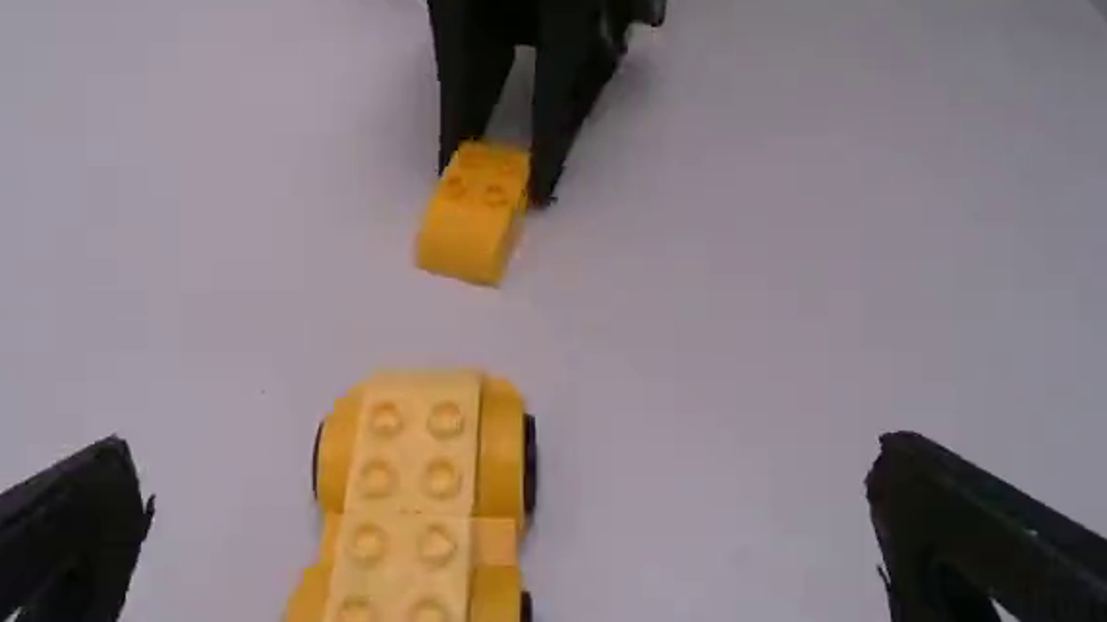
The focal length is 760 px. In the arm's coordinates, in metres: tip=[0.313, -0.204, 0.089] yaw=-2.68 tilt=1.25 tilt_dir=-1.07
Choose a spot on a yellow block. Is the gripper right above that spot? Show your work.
Yellow block: at (470, 230)
Spot straight below the gripper: below the image
Gap right in the image ≈ -0.026 m
Gap up in the image ≈ 0.144 m
Image right, in the arm's axes = (cos(yaw), sin(yaw)) = (cos(-2.68), sin(-2.68)) = (-0.895, -0.445)
Image up, in the arm's axes = (-sin(yaw), cos(yaw)) = (0.445, -0.895)
Move = gap right × image right + gap up × image up = -0.026 × (-0.895, -0.445) + 0.144 × (0.445, -0.895) = (0.087, -0.117) m
Goal = tip + move = (0.313, -0.204) + (0.087, -0.117) = (0.400, -0.321) m
Distance to move = √(0.087² + (-0.117)²) = 0.146 m
Lined up (within 0.02 m)? 0.146 ≥ 0.02, so no
